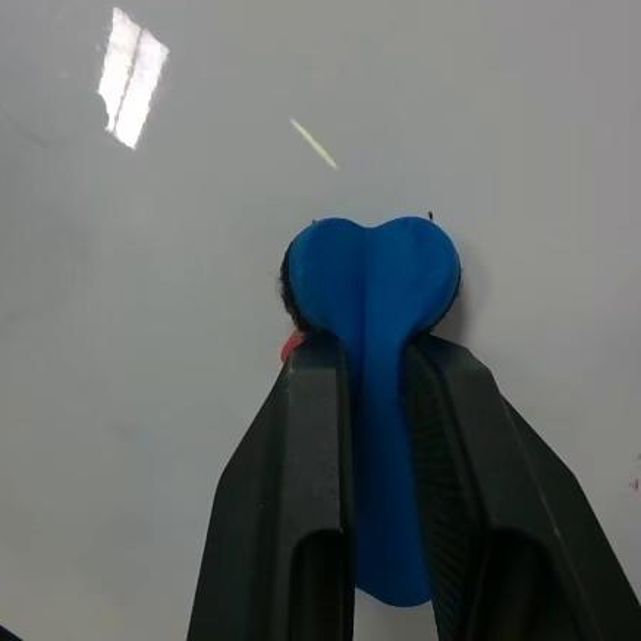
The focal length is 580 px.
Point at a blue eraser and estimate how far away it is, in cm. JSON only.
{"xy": [371, 282], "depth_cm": 10.1}
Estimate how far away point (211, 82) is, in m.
0.117
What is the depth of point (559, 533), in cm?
6.1
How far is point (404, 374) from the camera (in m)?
0.093
